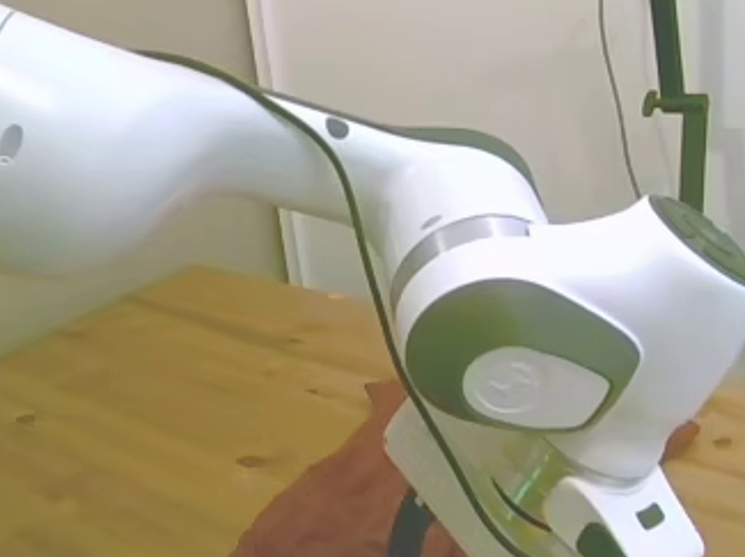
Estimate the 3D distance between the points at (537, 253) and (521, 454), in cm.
13.1
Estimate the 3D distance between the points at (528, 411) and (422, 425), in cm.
16.3
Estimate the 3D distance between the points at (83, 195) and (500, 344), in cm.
19.3
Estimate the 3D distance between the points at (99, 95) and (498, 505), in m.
0.35
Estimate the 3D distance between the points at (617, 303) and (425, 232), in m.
0.10
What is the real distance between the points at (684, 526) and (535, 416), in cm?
13.9
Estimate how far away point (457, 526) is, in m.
0.55
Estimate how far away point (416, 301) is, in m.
0.43
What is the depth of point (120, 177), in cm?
35.7
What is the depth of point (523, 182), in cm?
50.2
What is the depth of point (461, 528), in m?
0.55
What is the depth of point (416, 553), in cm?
59.5
